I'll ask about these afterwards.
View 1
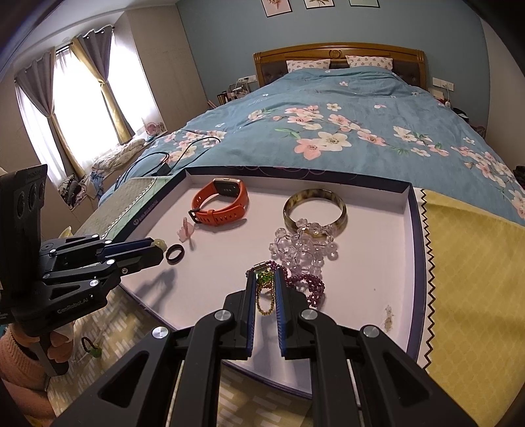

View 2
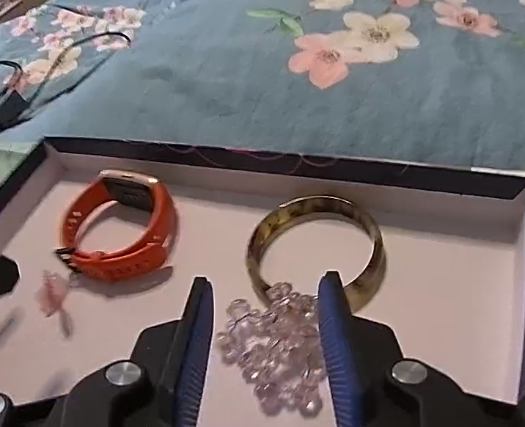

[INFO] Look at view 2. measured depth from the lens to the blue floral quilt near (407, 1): 49.7 centimetres
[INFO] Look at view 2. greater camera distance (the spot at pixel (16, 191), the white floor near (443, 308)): the spot at pixel (16, 191)
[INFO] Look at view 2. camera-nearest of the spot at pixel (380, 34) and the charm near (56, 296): the charm near (56, 296)
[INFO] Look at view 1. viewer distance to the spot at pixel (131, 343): 13.3 centimetres
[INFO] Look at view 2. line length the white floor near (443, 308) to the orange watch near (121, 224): 17.7 centimetres
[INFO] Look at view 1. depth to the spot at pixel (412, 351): 7.1 centimetres
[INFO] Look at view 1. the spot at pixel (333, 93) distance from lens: 89.0 centimetres
